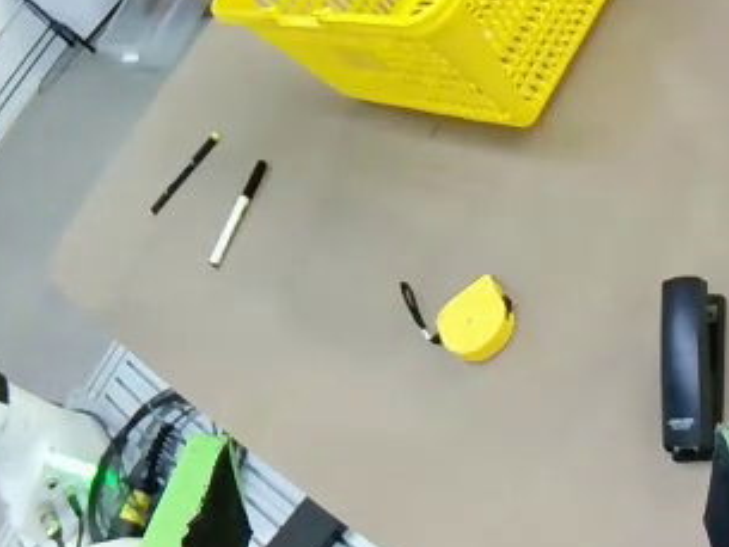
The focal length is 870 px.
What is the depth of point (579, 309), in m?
0.651
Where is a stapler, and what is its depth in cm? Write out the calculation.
Position in the image: (687, 361)
Edges: (693, 278), (693, 459)
Size in pixels = 459 - 278 = 181 px
Physical size: about 11.8 cm
Depth = focal length * physical size / size in pixels = 870 * 11.8 / 181 = 56.7 cm
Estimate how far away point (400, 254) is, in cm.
78.9
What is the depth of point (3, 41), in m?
4.110
